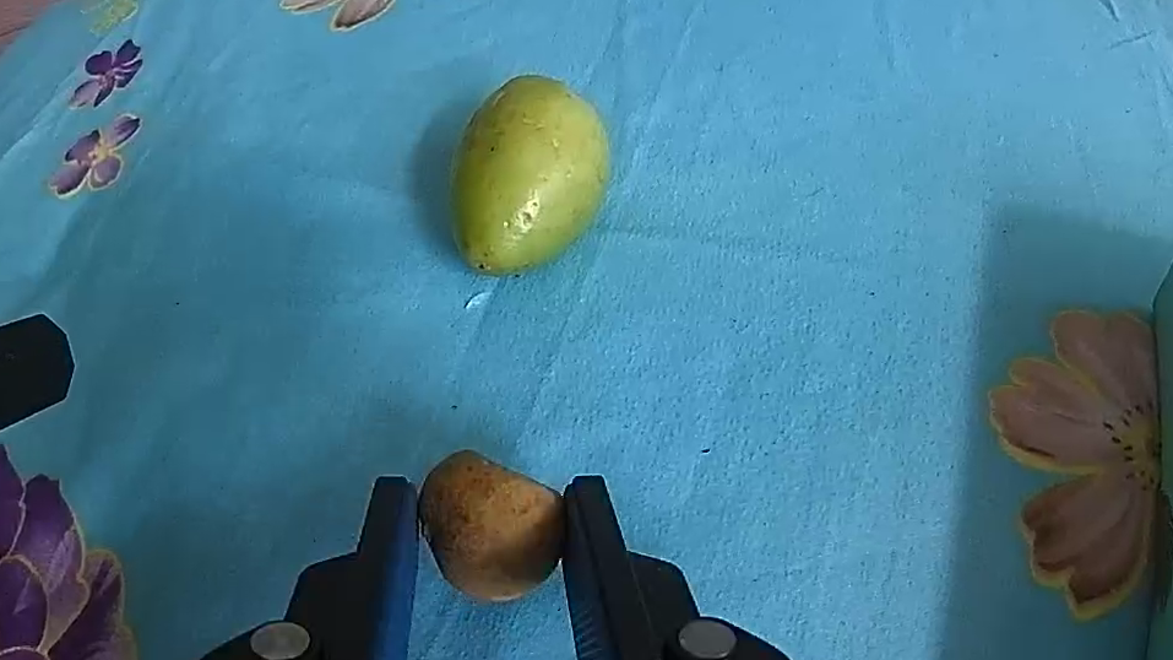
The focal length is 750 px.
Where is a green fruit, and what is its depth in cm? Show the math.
Position in the image: (528, 179)
Edge pixels: (452, 175), (607, 175)
Size in the image = 607 - 452 = 155 px
Actual size: about 3.5 cm
Depth = focal length * actual size / size in the image = 750 * 3.5 / 155 = 16.9 cm
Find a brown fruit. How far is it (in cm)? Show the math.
Position in the image: (494, 528)
Edge pixels: (458, 588), (513, 471)
Size in the image = sqrt((513 - 458)^2 + (588 - 471)^2) = 129 px
Actual size: about 2.0 cm
Depth = focal length * actual size / size in the image = 750 * 2.0 / 129 = 11.6 cm
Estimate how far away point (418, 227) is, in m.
0.19
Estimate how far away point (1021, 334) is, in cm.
13.1
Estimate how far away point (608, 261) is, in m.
0.17
